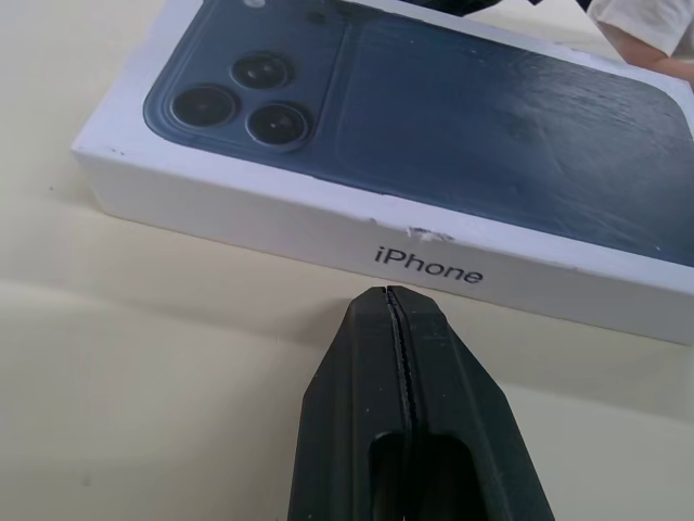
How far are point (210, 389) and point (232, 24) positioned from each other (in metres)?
0.096

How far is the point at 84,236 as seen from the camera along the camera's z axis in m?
0.105

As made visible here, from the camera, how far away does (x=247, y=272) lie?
0.348 ft

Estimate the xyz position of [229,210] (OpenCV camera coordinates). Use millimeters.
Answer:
(-27, -12, 97)

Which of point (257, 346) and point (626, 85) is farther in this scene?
point (626, 85)

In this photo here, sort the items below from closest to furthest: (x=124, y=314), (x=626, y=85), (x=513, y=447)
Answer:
(x=513, y=447)
(x=124, y=314)
(x=626, y=85)

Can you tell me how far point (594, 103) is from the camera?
12.7cm

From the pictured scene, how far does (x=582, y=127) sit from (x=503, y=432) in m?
0.097

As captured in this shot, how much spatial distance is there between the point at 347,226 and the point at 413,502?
0.178 ft

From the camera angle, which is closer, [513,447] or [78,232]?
[513,447]

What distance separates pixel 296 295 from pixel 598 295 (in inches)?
2.82

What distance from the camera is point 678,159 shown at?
0.120 meters

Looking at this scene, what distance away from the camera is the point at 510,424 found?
0.062 meters

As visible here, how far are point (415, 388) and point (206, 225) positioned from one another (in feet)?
0.217

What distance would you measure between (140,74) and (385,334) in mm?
85

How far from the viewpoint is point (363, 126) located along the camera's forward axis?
104 millimetres

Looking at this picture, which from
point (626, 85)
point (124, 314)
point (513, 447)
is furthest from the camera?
point (626, 85)

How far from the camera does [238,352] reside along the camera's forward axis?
95mm

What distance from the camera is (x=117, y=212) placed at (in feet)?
0.348

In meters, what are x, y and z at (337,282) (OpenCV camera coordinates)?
(-0.003, 0.005, 0.106)

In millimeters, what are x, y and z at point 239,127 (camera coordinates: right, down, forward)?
(-25, -31, 97)

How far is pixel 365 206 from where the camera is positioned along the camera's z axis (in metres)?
0.091
